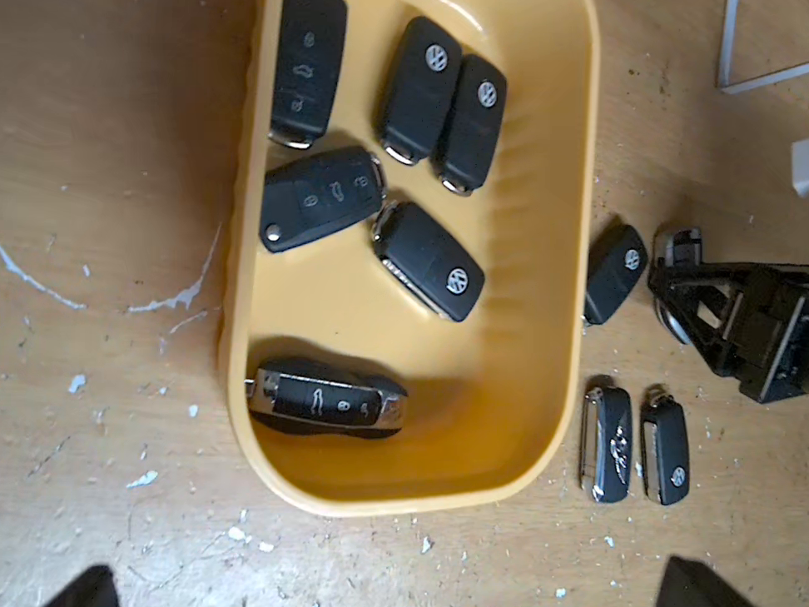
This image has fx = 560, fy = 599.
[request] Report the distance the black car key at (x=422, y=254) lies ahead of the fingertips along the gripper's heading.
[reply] 7.6 inches
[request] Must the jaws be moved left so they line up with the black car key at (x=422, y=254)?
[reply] No
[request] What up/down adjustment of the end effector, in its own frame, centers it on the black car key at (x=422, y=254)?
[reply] 1.3 inches down
